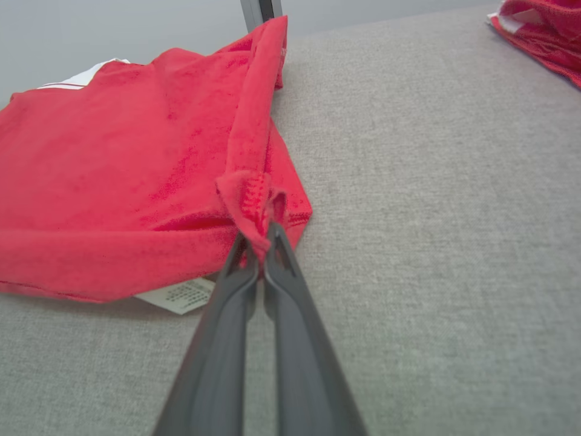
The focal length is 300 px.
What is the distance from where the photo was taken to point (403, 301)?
12.9cm

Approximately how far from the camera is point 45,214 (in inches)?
6.99

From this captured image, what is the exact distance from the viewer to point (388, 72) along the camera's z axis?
23.5 cm

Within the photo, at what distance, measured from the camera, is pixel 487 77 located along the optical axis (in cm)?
21.3

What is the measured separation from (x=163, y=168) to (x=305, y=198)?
0.325ft

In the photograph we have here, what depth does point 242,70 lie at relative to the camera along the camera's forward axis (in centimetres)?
21.6

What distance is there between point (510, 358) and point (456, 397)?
0.083 ft

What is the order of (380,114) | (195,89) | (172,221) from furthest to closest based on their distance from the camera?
(195,89), (380,114), (172,221)

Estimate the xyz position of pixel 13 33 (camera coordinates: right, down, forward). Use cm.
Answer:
(-63.6, -42.7, 59.4)

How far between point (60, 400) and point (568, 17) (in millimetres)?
361

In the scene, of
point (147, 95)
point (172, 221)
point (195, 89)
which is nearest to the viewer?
point (172, 221)

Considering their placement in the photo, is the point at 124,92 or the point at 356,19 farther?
the point at 356,19

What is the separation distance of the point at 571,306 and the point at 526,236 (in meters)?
0.032

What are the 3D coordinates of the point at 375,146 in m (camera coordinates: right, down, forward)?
(0.051, -0.043, 0.183)

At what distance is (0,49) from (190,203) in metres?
0.887

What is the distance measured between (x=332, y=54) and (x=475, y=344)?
0.845 ft

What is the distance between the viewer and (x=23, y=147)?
23.9 cm

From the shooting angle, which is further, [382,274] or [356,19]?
[356,19]

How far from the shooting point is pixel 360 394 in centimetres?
11.2

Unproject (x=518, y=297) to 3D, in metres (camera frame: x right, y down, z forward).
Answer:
(0.091, 0.032, 0.125)

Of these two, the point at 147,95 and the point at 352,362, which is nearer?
the point at 352,362

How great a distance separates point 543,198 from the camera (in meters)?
0.148

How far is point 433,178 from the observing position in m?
0.163
